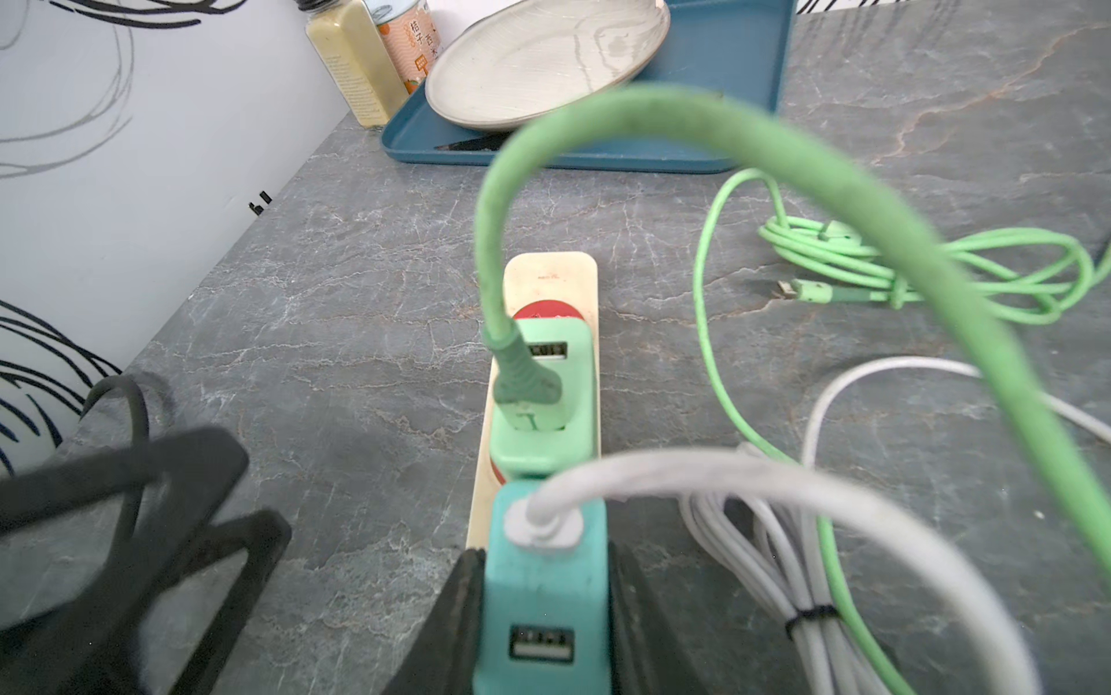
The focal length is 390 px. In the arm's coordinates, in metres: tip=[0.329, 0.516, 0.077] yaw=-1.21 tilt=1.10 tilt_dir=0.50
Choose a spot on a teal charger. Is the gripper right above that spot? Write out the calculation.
Teal charger: pixel (541, 601)
Spot straight below the gripper: (546, 568)
Error right in the picture ~ 0.005 m
Error up in the picture ~ -0.007 m
Picture right, in the arm's axes = (cos(yaw), sin(yaw)) = (cos(-1.21), sin(-1.21)) = (0.353, -0.936)
Picture up, in the arm's axes = (-sin(yaw), cos(yaw)) = (0.936, 0.353)
Move = error right * picture right + error up * picture up = 0.005 * (0.353, -0.936) + (-0.007) * (0.936, 0.353) = (-0.005, -0.007) m
Target = tip + move = (0.329, 0.516) + (-0.005, -0.007) = (0.324, 0.509) m
Distance to move = sqrt((-0.005)**2 + (-0.007)**2) = 0.009 m
Lined up (within 0.02 m)? 0.009 < 0.02, so yes
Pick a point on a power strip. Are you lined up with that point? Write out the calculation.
Power strip: pixel (550, 271)
Spot straight below the gripper: (546, 568)
Error right in the picture ~ -0.004 m
Error up in the picture ~ 0.121 m
Picture right, in the arm's axes = (cos(yaw), sin(yaw)) = (cos(-1.21), sin(-1.21)) = (0.353, -0.936)
Picture up, in the arm's axes = (-sin(yaw), cos(yaw)) = (0.936, 0.353)
Move = error right * picture right + error up * picture up = -0.004 * (0.353, -0.936) + 0.121 * (0.936, 0.353) = (0.112, 0.046) m
Target = tip + move = (0.329, 0.516) + (0.112, 0.046) = (0.441, 0.562) m
Distance to move = sqrt(0.112**2 + 0.046**2) = 0.121 m
Lined up (within 0.02 m)? 0.121 >= 0.02, so no
